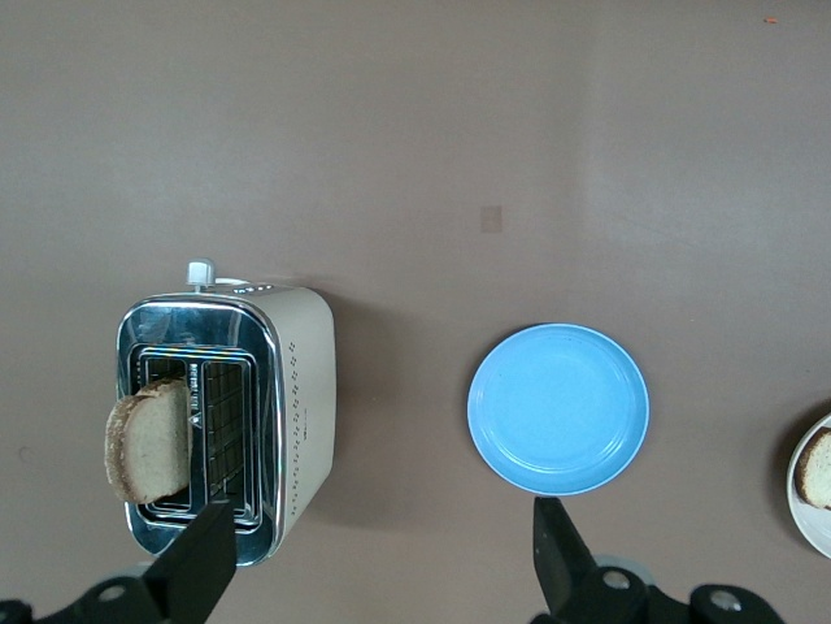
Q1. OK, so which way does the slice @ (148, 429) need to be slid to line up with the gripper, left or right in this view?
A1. Right.

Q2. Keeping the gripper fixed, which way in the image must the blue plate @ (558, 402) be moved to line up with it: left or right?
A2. Left.

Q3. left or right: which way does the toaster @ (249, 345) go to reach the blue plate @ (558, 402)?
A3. Right.

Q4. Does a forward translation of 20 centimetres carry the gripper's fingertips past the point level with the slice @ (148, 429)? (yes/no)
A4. No.

